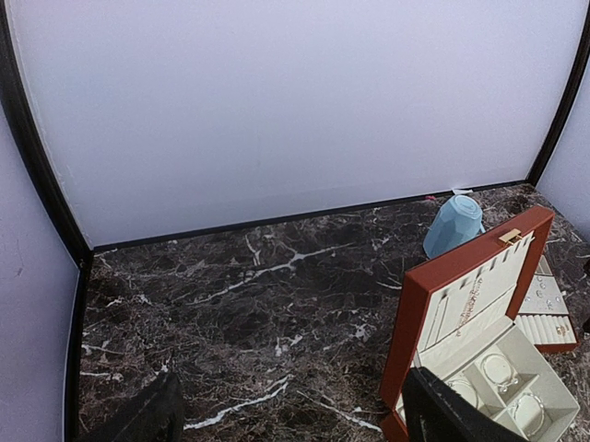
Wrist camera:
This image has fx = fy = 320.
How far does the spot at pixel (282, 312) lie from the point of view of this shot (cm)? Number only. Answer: 43.3
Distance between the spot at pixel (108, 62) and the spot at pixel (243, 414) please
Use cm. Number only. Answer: 48.0
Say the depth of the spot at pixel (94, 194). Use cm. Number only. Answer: 46.2
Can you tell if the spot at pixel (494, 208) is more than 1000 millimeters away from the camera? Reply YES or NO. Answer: NO.
